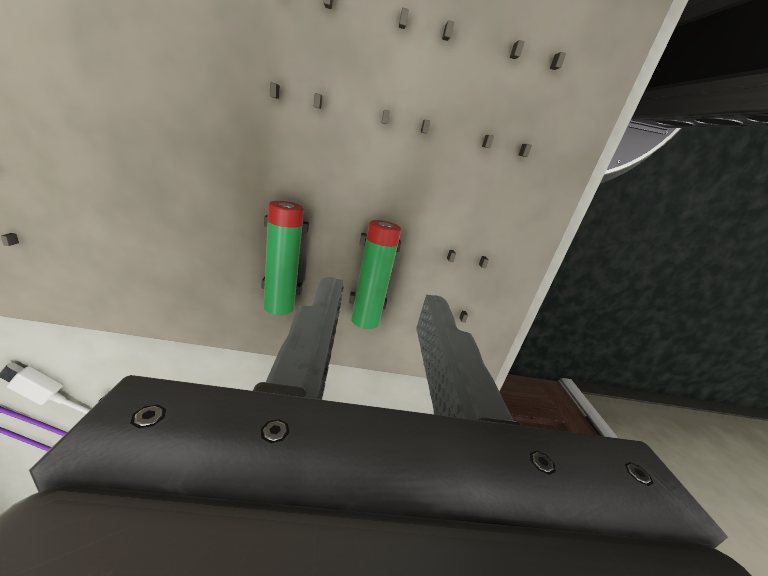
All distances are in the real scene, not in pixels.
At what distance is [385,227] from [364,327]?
0.064 metres

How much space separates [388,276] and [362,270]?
0.016 metres

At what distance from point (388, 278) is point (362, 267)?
17mm

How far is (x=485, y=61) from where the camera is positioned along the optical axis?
6.02 inches

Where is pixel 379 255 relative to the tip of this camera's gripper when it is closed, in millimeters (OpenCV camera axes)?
(-1, -26, 23)

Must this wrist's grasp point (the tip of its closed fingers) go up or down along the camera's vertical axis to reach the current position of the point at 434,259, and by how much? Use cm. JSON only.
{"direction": "up", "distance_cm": 2.6}

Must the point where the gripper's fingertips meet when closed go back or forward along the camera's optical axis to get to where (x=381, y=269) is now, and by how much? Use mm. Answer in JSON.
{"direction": "forward", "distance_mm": 27}

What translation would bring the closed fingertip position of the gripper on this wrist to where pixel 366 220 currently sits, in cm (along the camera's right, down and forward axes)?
(-0.9, -4.8, 3.3)

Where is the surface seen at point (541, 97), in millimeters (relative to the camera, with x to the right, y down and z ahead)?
(80, -97, 160)

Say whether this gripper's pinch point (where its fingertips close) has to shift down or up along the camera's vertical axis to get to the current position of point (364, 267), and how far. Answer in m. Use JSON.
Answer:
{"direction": "up", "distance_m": 0.020}

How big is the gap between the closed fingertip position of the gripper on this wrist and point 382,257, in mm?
35

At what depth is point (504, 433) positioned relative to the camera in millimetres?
65

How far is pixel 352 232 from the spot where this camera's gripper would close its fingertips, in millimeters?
57

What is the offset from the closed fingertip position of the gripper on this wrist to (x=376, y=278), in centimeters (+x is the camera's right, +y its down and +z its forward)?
(-0.3, -1.4, 2.9)

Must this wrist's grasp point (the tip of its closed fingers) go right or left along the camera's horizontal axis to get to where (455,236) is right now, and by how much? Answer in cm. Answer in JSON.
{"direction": "right", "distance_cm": 4.5}

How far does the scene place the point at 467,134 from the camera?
0.167 m

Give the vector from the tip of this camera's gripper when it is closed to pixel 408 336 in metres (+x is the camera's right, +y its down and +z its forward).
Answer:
(0.019, 0.026, 0.070)

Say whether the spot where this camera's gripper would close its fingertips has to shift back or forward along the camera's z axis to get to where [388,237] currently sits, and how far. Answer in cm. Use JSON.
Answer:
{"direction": "forward", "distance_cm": 1.9}

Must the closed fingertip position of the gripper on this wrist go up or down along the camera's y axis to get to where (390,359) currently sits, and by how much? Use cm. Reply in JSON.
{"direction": "down", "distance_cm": 4.4}

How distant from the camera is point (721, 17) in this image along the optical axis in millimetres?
523
